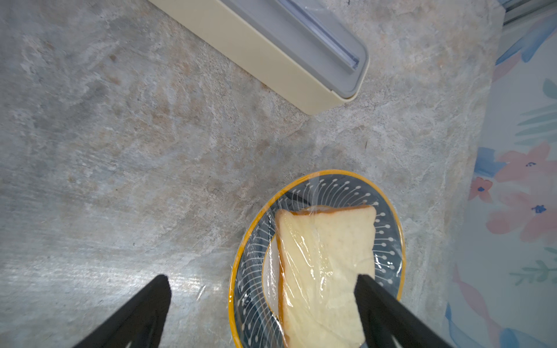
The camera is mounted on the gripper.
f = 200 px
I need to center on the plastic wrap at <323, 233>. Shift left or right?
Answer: right
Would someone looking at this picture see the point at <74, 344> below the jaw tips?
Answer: yes
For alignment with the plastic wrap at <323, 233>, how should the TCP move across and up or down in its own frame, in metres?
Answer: 0.054m to the right, then 0.045m down
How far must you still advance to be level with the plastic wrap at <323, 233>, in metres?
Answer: 0.082m
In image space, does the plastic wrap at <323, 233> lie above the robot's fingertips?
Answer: yes
